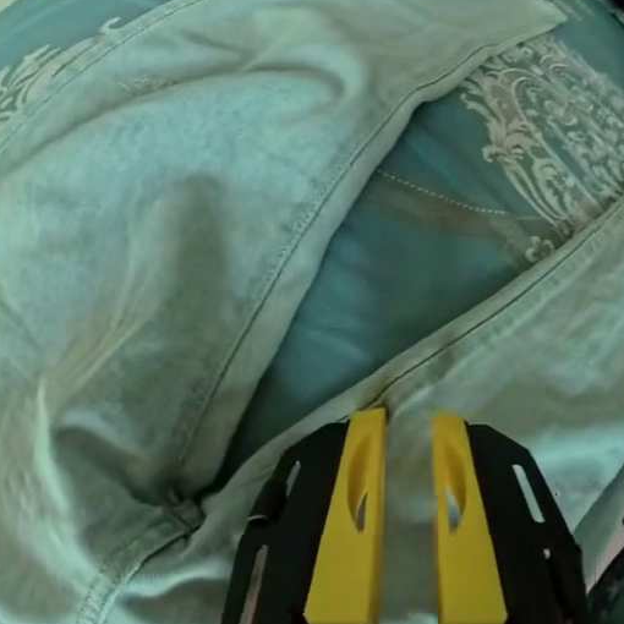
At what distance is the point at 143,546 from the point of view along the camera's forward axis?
0.117 metres

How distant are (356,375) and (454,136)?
0.663ft

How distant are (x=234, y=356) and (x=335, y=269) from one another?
7.5 cm

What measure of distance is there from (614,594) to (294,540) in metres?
0.398

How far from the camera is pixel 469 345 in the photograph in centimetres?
19.2

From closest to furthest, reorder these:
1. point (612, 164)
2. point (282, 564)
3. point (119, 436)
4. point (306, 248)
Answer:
point (282, 564) → point (119, 436) → point (306, 248) → point (612, 164)

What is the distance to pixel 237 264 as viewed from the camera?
0.190 meters

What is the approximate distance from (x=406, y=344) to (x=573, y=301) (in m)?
0.141

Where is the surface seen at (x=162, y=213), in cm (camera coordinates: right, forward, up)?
(-8.5, 19.3, 5.9)

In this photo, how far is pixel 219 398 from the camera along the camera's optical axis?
17.1cm

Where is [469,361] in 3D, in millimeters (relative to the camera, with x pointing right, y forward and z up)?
(93, 189, -26)

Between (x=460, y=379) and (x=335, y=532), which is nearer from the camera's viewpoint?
(x=335, y=532)

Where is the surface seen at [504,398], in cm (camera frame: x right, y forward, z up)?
(11.8, 18.5, -4.8)

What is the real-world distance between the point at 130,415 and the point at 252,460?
0.223ft

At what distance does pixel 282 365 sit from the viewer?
18.7cm

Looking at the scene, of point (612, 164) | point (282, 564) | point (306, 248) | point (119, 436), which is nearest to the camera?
point (282, 564)

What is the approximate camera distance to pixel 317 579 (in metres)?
0.057

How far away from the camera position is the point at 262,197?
0.200 meters

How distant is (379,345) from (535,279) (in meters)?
0.126

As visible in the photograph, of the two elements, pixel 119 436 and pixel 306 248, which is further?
pixel 306 248

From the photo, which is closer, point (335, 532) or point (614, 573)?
point (335, 532)

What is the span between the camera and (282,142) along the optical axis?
0.684 feet

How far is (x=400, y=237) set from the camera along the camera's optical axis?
0.706 feet
